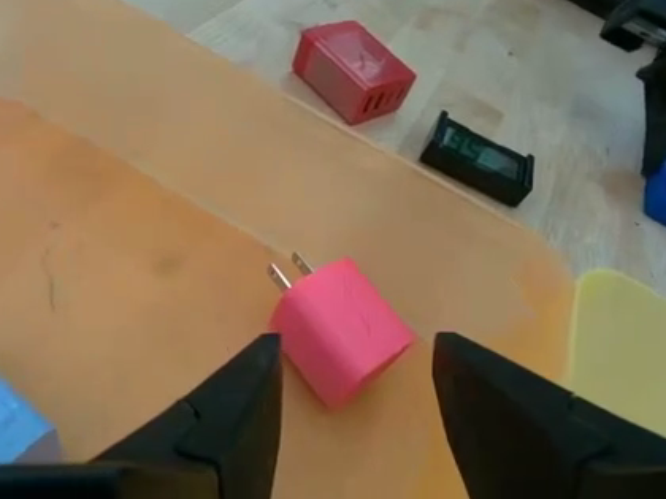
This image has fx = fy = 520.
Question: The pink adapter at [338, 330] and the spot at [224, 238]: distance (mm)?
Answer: 76 mm

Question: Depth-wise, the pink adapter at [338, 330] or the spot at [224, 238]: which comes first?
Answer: the pink adapter at [338, 330]

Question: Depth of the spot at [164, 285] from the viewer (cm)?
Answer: 19.5 cm

